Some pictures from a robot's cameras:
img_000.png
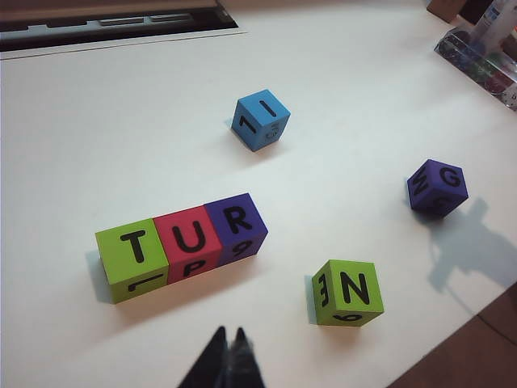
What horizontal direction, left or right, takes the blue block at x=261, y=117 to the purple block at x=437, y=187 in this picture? right
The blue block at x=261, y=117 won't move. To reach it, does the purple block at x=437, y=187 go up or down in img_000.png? up
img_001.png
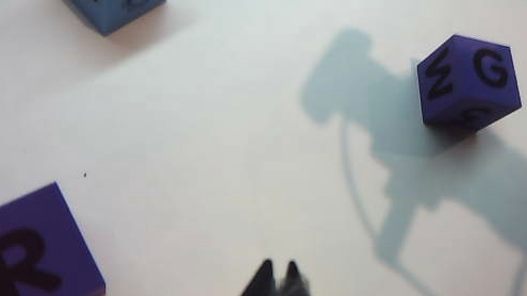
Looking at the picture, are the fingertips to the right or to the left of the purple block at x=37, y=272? right
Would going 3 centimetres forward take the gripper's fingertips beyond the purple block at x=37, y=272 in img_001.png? no
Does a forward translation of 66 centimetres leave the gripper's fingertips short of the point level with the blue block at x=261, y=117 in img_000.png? no
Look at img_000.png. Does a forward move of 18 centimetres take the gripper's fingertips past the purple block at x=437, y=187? no
